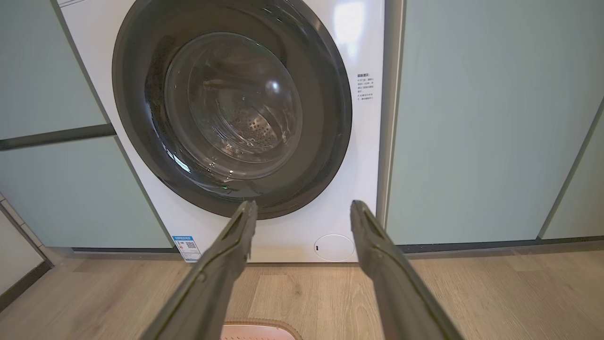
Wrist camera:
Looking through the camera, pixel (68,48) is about 46 centimeters away.
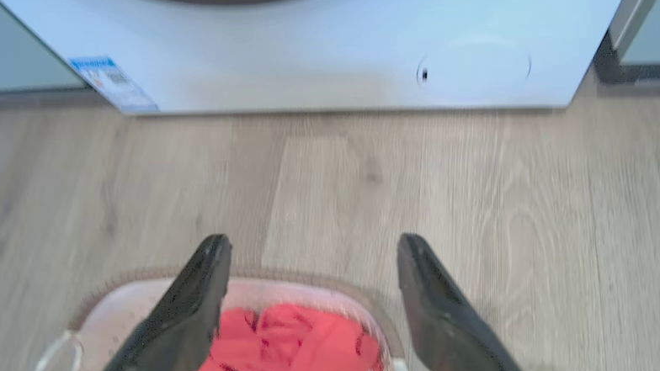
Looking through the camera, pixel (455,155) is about 52 centimeters away.
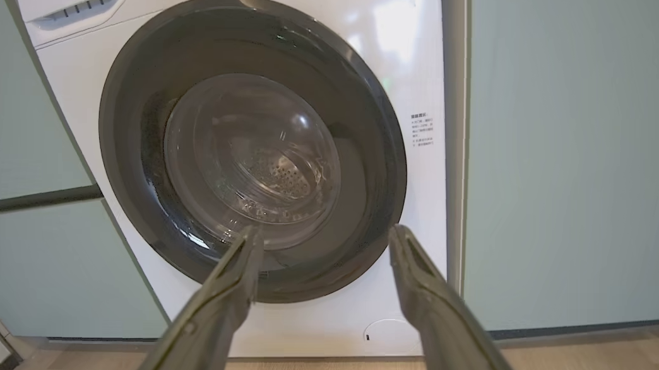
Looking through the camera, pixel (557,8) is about 40 centimeters away.
